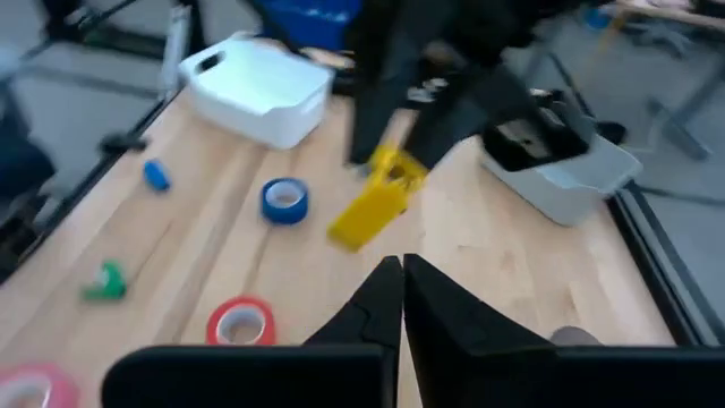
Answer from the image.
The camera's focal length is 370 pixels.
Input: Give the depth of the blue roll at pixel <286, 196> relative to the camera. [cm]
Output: 46.9 centimetres
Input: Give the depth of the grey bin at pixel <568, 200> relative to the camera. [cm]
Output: 49.8 centimetres
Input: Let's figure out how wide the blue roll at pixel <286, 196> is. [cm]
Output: 5.7 centimetres
